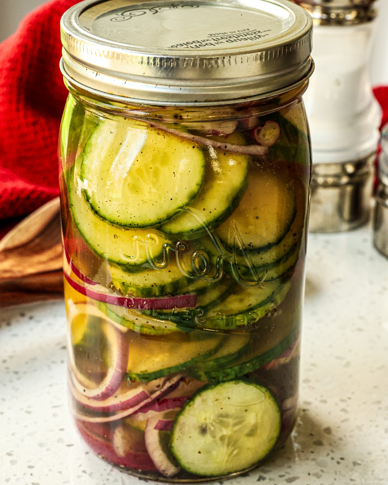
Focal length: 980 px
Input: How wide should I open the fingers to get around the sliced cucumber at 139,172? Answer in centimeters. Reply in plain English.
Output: I'd say 4.6 centimeters.
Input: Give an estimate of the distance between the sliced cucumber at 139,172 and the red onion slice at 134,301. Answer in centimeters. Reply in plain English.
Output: Looks like 5.4 centimeters.
